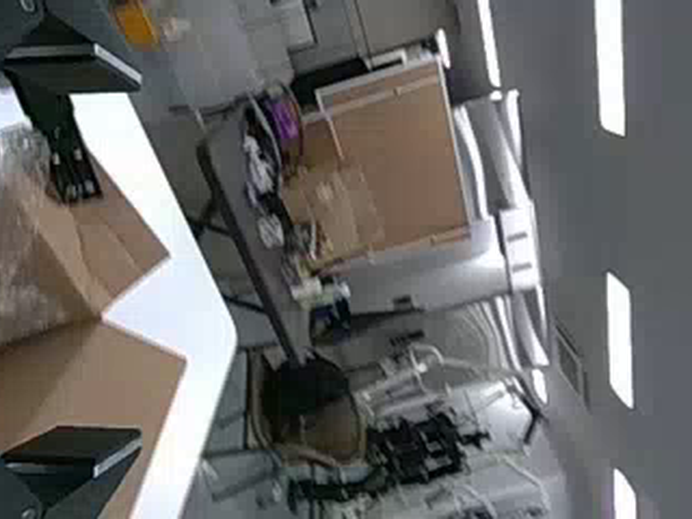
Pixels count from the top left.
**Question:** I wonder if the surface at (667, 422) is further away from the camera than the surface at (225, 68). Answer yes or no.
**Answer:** Yes

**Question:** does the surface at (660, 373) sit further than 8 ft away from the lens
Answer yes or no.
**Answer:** Yes

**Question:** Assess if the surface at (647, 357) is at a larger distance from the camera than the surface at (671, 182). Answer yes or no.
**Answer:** Yes

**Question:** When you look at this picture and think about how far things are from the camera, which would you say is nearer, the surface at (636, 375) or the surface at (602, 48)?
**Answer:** I'd say the surface at (602, 48).

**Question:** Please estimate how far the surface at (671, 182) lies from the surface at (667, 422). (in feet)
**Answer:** Straight line: 6.5 ft.

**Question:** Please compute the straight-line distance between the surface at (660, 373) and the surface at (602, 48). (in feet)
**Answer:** Around 7.6 ft.

